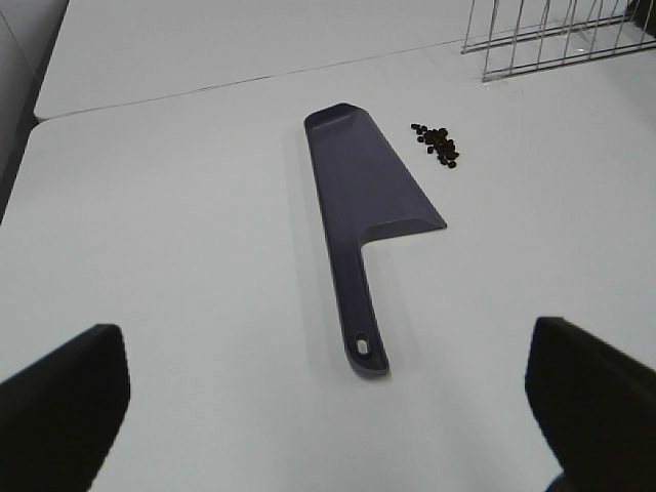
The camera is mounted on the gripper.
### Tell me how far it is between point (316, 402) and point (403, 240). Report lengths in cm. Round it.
18

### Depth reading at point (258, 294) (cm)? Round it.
46

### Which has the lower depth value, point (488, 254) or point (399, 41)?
point (488, 254)

